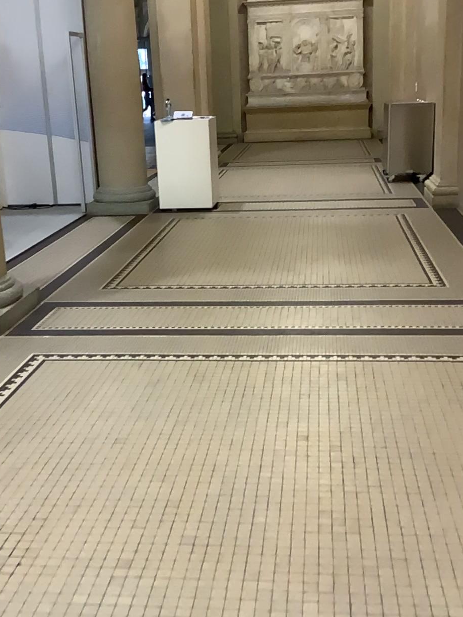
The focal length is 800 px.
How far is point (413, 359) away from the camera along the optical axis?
410 cm

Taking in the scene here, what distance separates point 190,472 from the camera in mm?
3081

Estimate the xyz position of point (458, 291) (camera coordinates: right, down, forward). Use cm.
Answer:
(139, -10, 491)

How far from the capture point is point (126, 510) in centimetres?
283

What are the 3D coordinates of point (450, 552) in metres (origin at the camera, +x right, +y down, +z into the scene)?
(0.68, 0.75, 2.51)

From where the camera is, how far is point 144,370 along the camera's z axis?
4.15 meters

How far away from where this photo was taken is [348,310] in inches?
186

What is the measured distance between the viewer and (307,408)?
3.61 meters

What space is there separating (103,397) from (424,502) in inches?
65.2

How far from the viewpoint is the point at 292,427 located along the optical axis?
343cm

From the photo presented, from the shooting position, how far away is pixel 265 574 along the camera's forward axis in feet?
8.02

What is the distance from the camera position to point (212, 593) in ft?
7.77

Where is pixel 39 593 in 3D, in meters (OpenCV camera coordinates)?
(-0.56, 0.83, 2.40)
